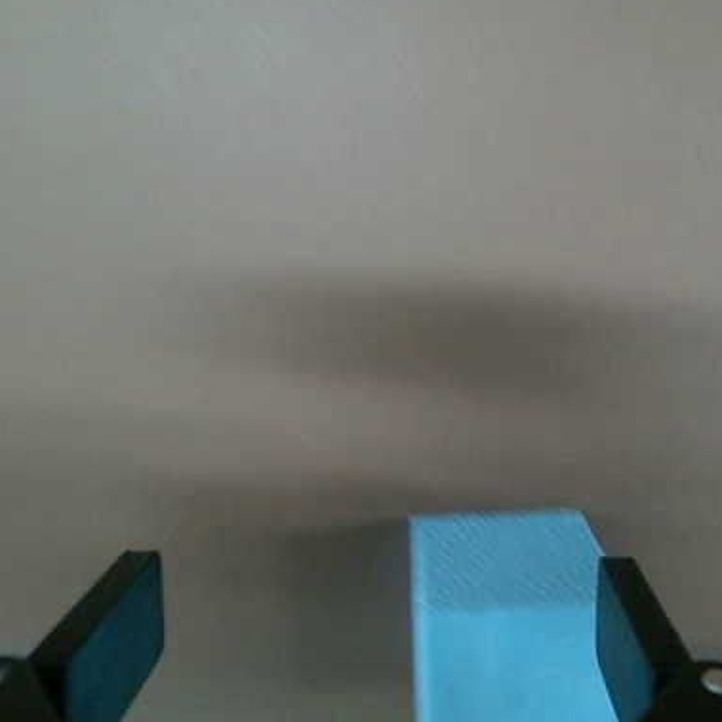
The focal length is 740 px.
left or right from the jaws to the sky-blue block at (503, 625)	Right.
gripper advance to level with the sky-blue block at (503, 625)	24 millimeters.
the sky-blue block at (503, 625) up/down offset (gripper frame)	27 millimeters down.
